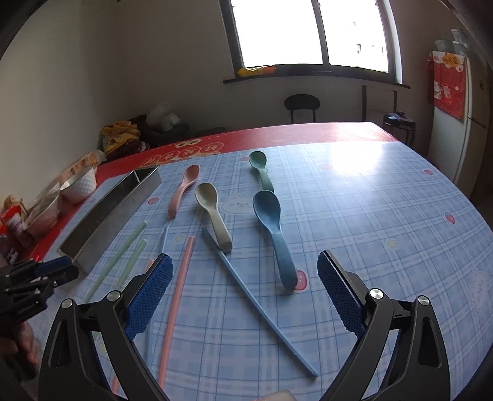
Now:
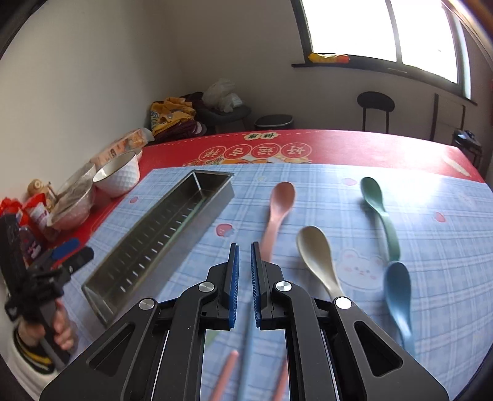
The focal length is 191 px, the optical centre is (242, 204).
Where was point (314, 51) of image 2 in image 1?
[244, 66]
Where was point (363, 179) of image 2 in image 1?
[252, 153]
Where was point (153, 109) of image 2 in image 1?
[104, 133]
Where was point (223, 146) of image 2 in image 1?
[159, 154]
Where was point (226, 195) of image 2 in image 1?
[155, 180]
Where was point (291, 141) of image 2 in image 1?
[209, 142]
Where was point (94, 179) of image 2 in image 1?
[61, 188]
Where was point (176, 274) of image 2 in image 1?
[121, 231]
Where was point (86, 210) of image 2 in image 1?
[55, 214]
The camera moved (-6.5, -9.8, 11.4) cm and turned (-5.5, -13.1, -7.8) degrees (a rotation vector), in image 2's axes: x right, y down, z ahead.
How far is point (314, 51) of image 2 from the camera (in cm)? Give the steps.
Match in image 1: (244, 66)
Lens distortion: too large to triangulate
Depth by eye: about 87.2 cm
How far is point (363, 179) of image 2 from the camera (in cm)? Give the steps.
Match in image 1: (252, 153)
Lens distortion: too large to triangulate
Depth by eye: about 25.6 cm
